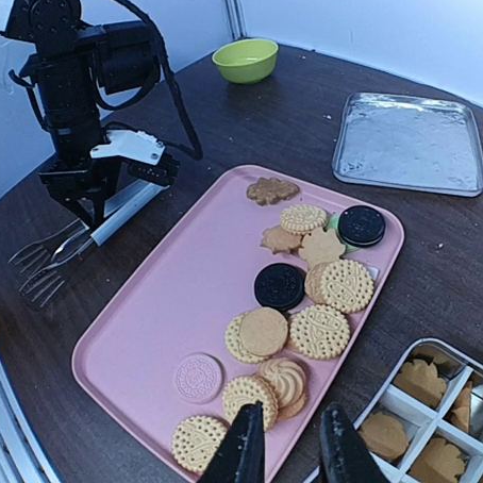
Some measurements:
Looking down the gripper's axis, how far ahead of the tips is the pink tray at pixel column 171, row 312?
20.1 cm
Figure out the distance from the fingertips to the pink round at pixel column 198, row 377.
21.2 cm
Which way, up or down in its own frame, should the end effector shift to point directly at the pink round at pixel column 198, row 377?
Down
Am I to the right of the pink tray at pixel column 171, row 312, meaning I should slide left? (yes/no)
Yes
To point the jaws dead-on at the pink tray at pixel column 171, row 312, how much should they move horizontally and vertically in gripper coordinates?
Left: 11.0 cm / down: 11.9 cm
